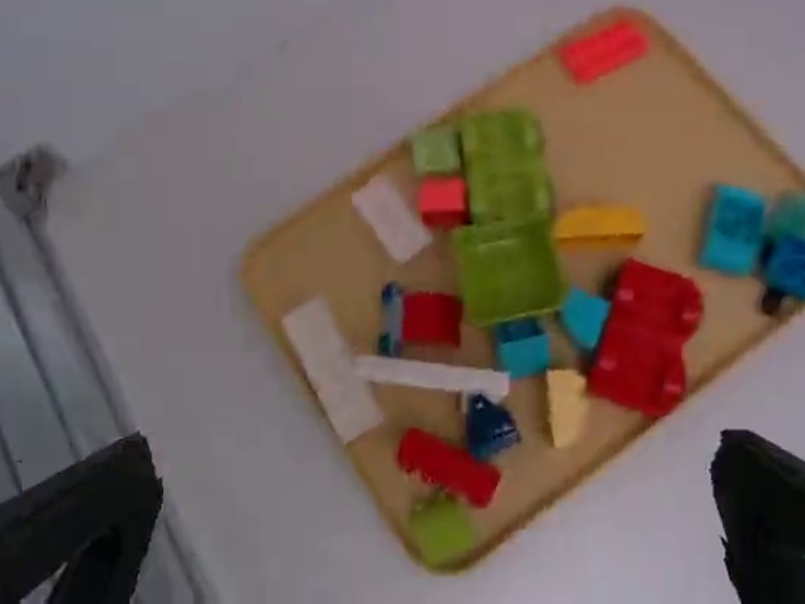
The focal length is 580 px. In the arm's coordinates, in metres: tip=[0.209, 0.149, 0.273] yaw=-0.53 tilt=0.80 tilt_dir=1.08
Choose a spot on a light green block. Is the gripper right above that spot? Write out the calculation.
Light green block: at (440, 529)
Going straight down, the gripper lands at: (458, 463)
Gap right in the image ≈ -0.011 m
Gap up in the image ≈ -0.038 m
Image right, in the arm's axes = (cos(yaw), sin(yaw)) = (cos(-0.53), sin(-0.53)) = (0.863, -0.506)
Image up, in the arm's axes = (-sin(yaw), cos(yaw)) = (0.506, 0.863)
Move = gap right · image right + gap up · image up = -0.011 · (0.863, -0.506) + (-0.038) · (0.506, 0.863) = (-0.029, -0.027) m
Target = tip + move = (0.209, 0.149) + (-0.029, -0.027) = (0.180, 0.122) m
Length of the move = √((-0.029)² + (-0.027)²) = 0.040 m
Lined up (within 0.02 m)? 0.040 ≥ 0.02, so no
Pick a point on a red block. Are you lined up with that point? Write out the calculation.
Red block: at (451, 466)
Going straight down, the gripper lands at: (458, 463)
Gap right in the image ≈ -0.004 m
Gap up in the image ≈ -0.001 m
Image right, in the arm's axes = (cos(yaw), sin(yaw)) = (cos(-0.53), sin(-0.53)) = (0.863, -0.506)
Image up, in the arm's axes = (-sin(yaw), cos(yaw)) = (0.506, 0.863)
Move = gap right · image right + gap up · image up = -0.004 · (0.863, -0.506) + (-0.001) · (0.506, 0.863) = (-0.004, 0.001) m
Target = tip + move = (0.209, 0.149) + (-0.004, 0.001) = (0.205, 0.150) m
Length of the move = √((-0.004)² + 0.001²) = 0.004 m
Lined up (within 0.02 m)? 0.004 < 0.02, so yes
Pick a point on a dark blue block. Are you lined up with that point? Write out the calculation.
Dark blue block: at (492, 429)
Going straight down, the gripper lands at: (458, 463)
Gap right in the image ≈ 0.022 m
Gap up in the image ≈ 0.020 m
Image right, in the arm's axes = (cos(yaw), sin(yaw)) = (cos(-0.53), sin(-0.53)) = (0.863, -0.506)
Image up, in the arm's axes = (-sin(yaw), cos(yaw)) = (0.506, 0.863)
Move = gap right · image right + gap up · image up = 0.022 · (0.863, -0.506) + 0.020 · (0.506, 0.863) = (0.029, 0.006) m
Target = tip + move = (0.209, 0.149) + (0.029, 0.006) = (0.238, 0.155) m
Length of the move = √(0.029² + 0.006²) = 0.030 m
Lined up (within 0.02 m)? 0.030 ≥ 0.02, so no
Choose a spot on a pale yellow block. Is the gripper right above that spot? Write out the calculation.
Pale yellow block: at (568, 407)
Going straight down, the gripper lands at: (458, 463)
Gap right in the image ≈ 0.071 m
Gap up in the image ≈ 0.033 m
Image right, in the arm's axes = (cos(yaw), sin(yaw)) = (cos(-0.53), sin(-0.53)) = (0.863, -0.506)
Image up, in the arm's axes = (-sin(yaw), cos(yaw)) = (0.506, 0.863)
Move = gap right · image right + gap up · image up = 0.071 · (0.863, -0.506) + 0.033 · (0.506, 0.863) = (0.078, -0.007) m
Target = tip + move = (0.209, 0.149) + (0.078, -0.007) = (0.287, 0.142) m
Length of the move = √(0.078² + (-0.007)²) = 0.078 m
Lined up (within 0.02 m)? 0.078 ≥ 0.02, so no
